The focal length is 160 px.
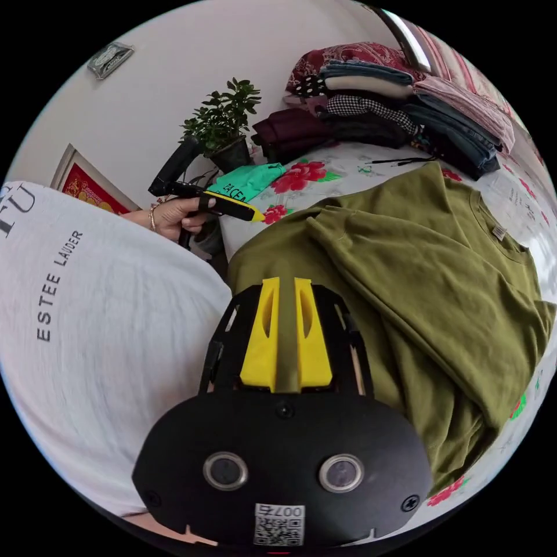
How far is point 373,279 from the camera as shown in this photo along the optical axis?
0.324 metres

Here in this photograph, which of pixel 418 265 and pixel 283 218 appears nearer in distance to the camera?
pixel 418 265

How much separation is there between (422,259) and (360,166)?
0.517 m

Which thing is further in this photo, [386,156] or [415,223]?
[386,156]

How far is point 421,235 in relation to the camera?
30.5cm

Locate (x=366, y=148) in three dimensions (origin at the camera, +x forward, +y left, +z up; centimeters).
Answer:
(58.8, -45.3, 69.5)

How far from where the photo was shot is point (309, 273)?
1.319 feet

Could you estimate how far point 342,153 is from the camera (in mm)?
636

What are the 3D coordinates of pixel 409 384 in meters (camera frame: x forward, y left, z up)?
(0.197, -0.229, -0.177)

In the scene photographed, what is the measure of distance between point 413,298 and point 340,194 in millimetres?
426

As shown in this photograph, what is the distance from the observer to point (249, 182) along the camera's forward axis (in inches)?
26.88

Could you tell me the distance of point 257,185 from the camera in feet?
2.265

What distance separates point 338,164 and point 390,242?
514mm

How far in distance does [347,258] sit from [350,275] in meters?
0.043

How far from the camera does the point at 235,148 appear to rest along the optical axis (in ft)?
2.614

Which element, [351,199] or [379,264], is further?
[351,199]

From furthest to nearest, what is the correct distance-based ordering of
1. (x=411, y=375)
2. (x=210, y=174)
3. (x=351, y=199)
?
(x=210, y=174) > (x=351, y=199) > (x=411, y=375)

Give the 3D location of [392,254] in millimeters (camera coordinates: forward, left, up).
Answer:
(327, -268, 69)

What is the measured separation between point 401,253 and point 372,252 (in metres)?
0.073

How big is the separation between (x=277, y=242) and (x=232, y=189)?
1.491 feet

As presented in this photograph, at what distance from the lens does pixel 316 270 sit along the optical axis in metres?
0.401

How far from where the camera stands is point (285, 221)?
0.514 meters

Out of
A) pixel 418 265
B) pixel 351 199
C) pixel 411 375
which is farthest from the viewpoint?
pixel 351 199
